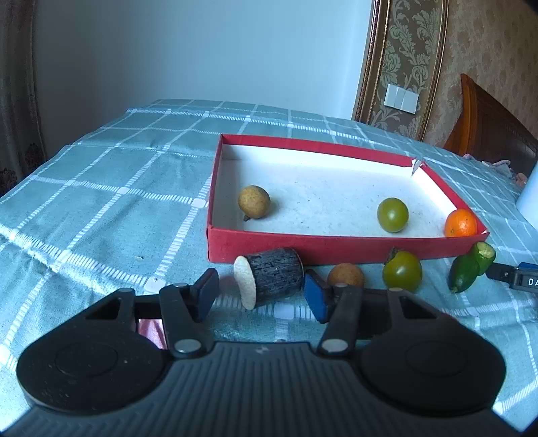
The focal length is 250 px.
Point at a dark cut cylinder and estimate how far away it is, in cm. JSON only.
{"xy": [269, 275], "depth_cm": 13.7}
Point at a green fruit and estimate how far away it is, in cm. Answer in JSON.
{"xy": [393, 213], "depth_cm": 21.6}
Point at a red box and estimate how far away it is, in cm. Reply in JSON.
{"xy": [227, 243], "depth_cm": 16.3}
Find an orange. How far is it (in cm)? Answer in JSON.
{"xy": [460, 223], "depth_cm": 20.8}
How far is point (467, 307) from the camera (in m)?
0.155
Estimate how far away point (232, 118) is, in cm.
48.1
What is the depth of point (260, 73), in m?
0.736
